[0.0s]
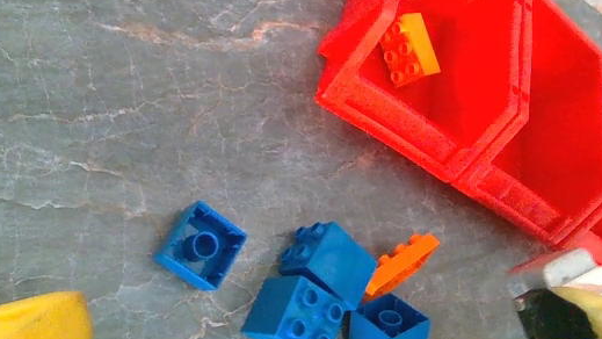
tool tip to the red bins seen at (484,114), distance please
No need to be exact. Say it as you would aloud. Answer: ten inches
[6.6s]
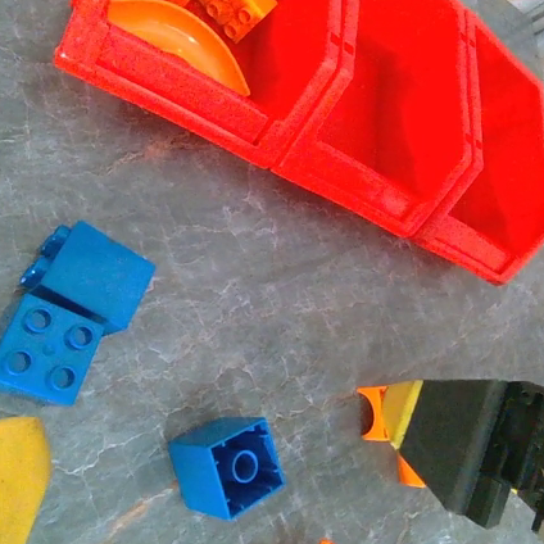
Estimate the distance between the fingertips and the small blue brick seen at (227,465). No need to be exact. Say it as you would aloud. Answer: five inches
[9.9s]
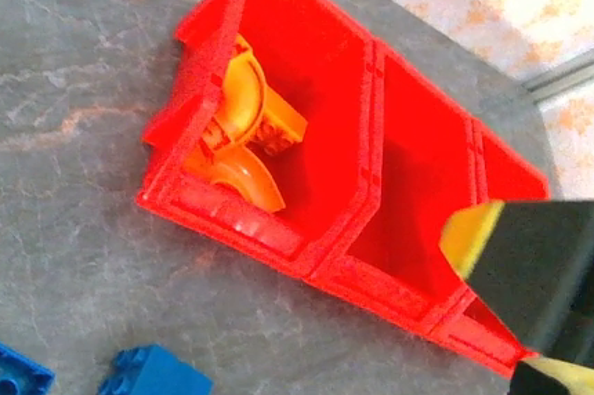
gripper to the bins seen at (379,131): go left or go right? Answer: right
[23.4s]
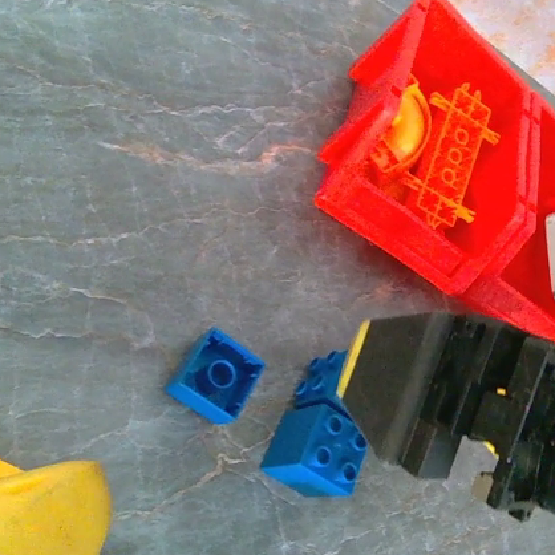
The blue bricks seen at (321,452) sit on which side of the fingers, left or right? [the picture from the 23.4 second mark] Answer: left
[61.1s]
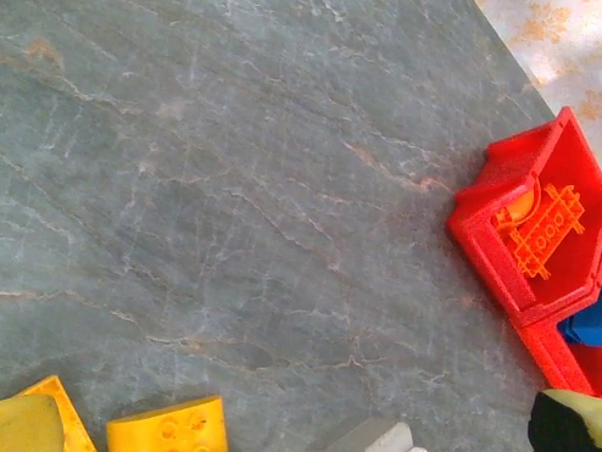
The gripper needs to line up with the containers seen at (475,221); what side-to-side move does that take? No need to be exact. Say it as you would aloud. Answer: six inches right
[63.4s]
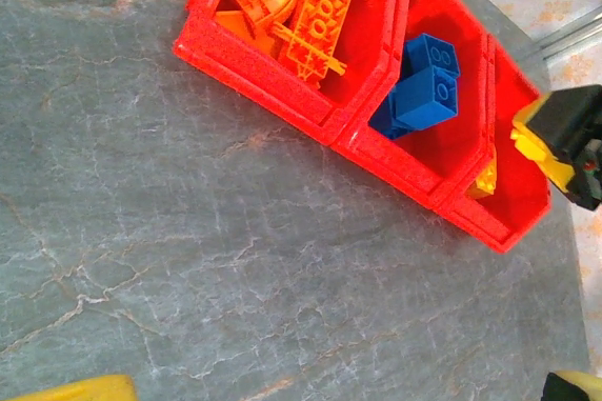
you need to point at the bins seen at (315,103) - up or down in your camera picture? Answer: up
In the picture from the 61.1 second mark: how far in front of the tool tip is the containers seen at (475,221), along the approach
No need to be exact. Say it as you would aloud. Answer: twelve inches
